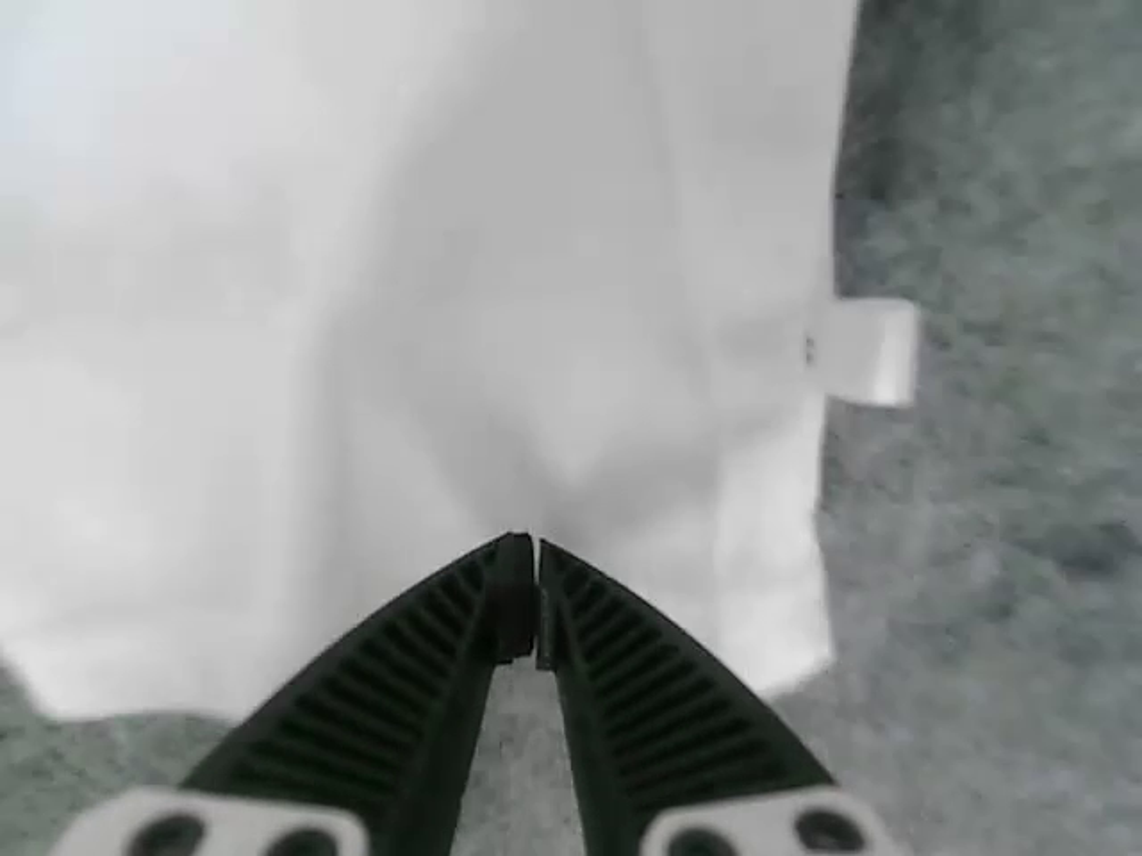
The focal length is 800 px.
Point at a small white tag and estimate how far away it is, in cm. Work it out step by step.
Pixel: (862, 339)
Endpoints: (863, 298), (863, 403)
Span in pixels = 403 − 298 = 105 px
Physical span ≈ 1.7 cm
Distance from the camera = focal length × physical span / span in pixels = 800 × 1.7 / 105 = 13.0 cm
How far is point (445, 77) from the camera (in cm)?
11.8
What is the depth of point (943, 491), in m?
0.146
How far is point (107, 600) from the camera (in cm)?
16.6
